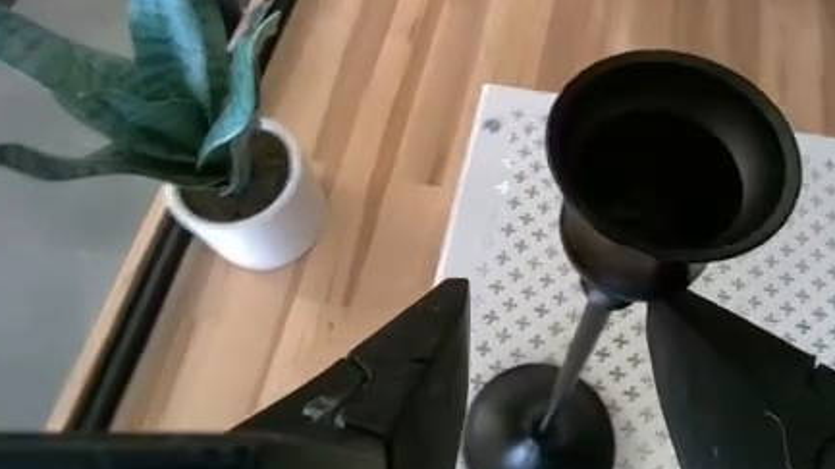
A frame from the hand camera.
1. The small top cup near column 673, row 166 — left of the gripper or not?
no
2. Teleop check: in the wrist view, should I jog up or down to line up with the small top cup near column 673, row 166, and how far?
up 28 millimeters
